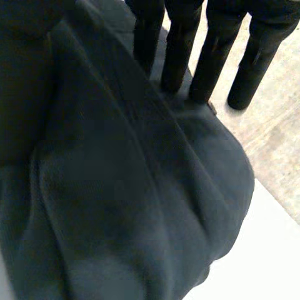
distance camera the spot at pixel column 289, row 195
The photo places the spot at pixel column 289, row 195 at a depth of 0.583 metres.
In this photo, does the spot at pixel column 277, row 107 lie less than 0.27 metres from the point the shot was taken from? (yes/no)
No
Camera distance of the spot at pixel column 286, row 58?
The distance from the camera to the spot at pixel column 286, row 58 is 0.618 metres.
am i right that the spot at pixel column 291, row 99 is further from camera than the spot at pixel column 233, row 51
(yes/no)
No
I want to know how far the spot at pixel column 260, row 158 is from the camera.
Looking through the camera, the spot at pixel column 260, row 158 is about 0.627 metres away.
